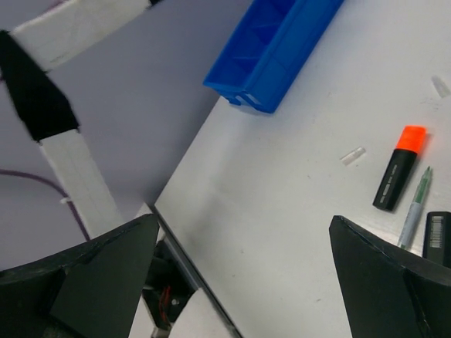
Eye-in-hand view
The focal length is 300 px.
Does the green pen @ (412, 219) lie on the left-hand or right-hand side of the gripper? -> Right
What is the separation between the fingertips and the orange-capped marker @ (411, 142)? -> 27.9 cm
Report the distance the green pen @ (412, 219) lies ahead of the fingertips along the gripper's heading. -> 9.4 cm
